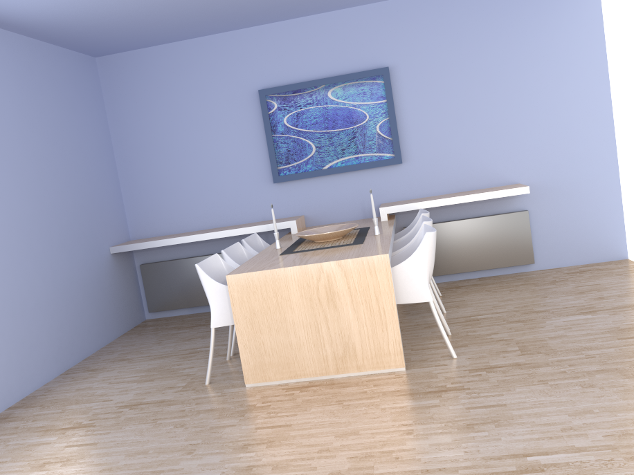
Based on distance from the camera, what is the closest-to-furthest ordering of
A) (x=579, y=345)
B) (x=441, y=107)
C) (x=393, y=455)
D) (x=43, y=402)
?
(x=393, y=455) → (x=579, y=345) → (x=43, y=402) → (x=441, y=107)

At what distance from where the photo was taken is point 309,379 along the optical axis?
3783mm

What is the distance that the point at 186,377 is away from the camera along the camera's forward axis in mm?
4238

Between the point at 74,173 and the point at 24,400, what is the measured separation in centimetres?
205

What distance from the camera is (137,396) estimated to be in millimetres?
4013

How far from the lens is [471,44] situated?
18.3 ft

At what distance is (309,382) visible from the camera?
376 cm

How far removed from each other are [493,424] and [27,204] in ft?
12.3

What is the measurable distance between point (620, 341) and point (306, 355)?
6.09 feet

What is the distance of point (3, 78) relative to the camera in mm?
4647

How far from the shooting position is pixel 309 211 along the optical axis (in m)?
6.02

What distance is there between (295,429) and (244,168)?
3424 millimetres

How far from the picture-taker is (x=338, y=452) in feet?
9.13

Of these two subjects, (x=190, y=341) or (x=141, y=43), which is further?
(x=141, y=43)

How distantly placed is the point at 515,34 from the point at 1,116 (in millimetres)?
4346

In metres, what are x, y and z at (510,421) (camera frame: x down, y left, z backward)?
(0.84, -0.89, -2.81)

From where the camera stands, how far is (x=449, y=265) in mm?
5812

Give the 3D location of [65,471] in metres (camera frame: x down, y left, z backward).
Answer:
(1.16, 1.24, -3.05)

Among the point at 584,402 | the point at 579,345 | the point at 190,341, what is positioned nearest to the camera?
the point at 584,402

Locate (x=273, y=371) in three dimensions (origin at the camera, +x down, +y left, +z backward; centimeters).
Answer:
(83, 27, -381)

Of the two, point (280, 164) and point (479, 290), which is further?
point (280, 164)

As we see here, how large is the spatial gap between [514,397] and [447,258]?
9.25 feet

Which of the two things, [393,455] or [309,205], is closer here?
[393,455]
